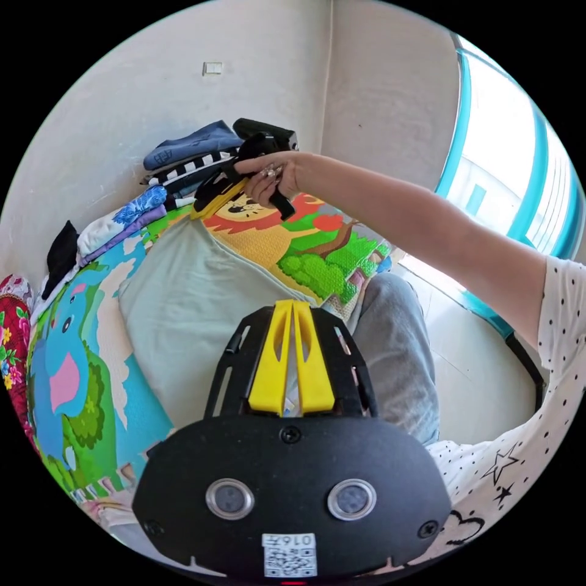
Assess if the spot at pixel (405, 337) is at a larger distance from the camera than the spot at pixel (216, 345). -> yes
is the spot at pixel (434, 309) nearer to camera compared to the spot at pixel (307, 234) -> no
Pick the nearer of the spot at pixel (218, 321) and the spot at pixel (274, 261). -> It's the spot at pixel (218, 321).
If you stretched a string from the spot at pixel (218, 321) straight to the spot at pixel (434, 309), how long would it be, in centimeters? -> Around 158.5 centimeters, point to point.
